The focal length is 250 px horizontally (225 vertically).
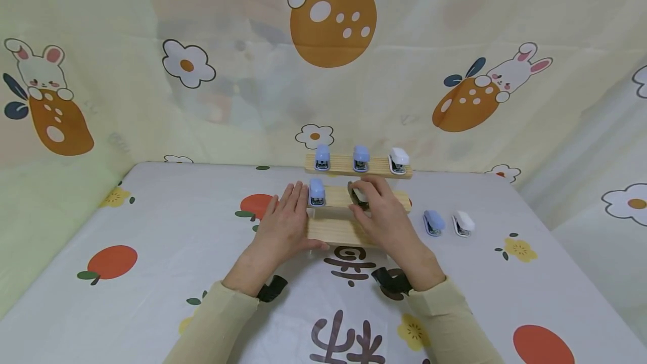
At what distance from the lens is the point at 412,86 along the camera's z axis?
0.475 meters

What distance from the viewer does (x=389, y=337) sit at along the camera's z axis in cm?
38.2

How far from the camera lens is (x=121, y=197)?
57.0cm

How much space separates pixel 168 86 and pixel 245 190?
0.936 feet

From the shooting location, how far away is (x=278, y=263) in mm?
354

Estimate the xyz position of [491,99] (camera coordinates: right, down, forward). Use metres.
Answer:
(0.365, -0.189, 0.507)

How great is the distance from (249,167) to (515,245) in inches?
25.32

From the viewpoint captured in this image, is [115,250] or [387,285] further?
[115,250]

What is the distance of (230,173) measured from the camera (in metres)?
0.653

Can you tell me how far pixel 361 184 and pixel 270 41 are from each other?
29.9 centimetres

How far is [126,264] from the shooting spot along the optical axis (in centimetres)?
45.8

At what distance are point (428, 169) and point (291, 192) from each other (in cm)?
40.8

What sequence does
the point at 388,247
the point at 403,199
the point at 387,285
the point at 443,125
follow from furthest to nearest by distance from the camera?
the point at 443,125 → the point at 403,199 → the point at 387,285 → the point at 388,247

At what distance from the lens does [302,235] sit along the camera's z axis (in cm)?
40.1

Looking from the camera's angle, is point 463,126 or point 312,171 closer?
point 312,171

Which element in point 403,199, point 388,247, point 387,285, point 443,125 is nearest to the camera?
point 388,247

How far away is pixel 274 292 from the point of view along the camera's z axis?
0.379 meters

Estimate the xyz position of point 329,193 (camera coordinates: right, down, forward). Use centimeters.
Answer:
(3.3, 2.5, 48.2)

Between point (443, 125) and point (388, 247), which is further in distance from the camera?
point (443, 125)

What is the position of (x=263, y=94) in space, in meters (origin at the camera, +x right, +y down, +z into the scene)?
(-0.096, -0.188, 0.482)

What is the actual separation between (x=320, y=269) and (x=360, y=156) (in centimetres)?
24.3

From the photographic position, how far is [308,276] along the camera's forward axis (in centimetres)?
45.0

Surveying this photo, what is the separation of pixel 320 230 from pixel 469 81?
17.14 inches
